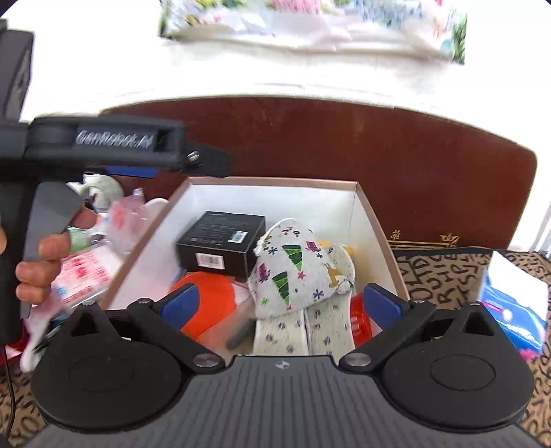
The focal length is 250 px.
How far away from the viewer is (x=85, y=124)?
0.076 m

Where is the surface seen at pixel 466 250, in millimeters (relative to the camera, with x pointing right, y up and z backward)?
(372, -55, -410)

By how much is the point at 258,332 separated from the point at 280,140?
0.857 feet

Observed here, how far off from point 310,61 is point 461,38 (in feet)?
0.814

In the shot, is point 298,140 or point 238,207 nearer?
point 298,140

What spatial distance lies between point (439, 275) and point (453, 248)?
0.088 m

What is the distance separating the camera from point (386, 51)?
291 millimetres

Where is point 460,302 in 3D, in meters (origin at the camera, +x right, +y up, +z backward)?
(0.284, -0.126, -0.315)

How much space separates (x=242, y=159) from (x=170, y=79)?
0.179 meters

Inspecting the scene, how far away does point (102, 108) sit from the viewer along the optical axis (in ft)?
1.126

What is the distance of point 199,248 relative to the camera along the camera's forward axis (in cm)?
32.4

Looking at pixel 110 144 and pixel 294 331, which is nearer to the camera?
pixel 110 144

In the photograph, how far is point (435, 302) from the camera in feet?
1.054

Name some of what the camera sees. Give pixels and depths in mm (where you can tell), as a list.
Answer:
- blue tissue pack (513, 310)
- black carton (224, 241): 336 mm
- printed cloth pouch (299, 272): 279 mm
- tape roll (103, 186): 377 mm
- brown headboard (378, 165): 374 mm
- brown-rimmed white box (375, 227): 301 mm

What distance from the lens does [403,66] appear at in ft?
1.027

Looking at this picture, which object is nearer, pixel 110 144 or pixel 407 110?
pixel 110 144

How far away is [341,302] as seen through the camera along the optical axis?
273 mm

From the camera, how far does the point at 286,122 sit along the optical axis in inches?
13.68
